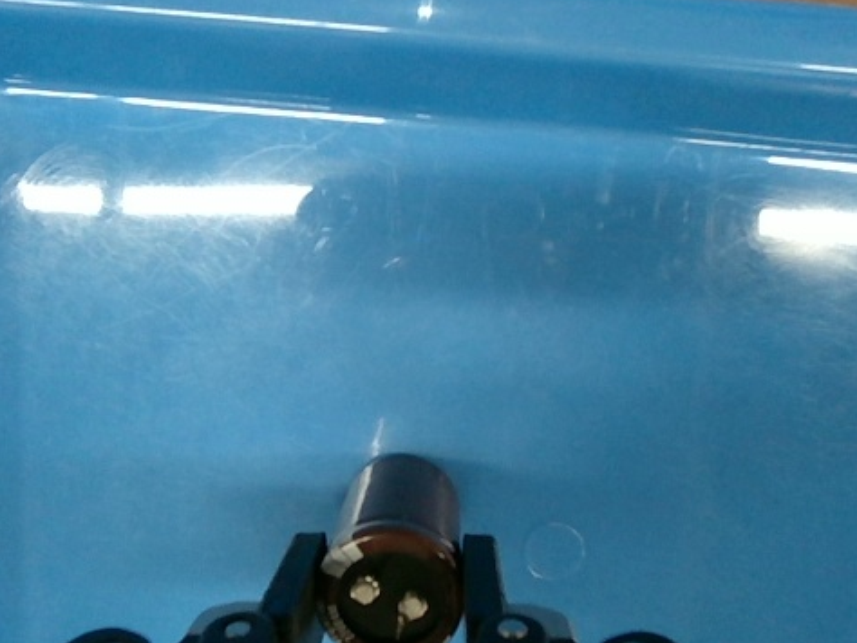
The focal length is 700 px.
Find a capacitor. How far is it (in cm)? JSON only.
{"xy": [387, 580], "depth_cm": 13.9}
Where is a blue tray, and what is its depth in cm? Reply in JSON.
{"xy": [216, 230], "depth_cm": 17.5}
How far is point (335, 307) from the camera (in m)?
0.178
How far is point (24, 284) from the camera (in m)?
0.177
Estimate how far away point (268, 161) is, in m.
0.172
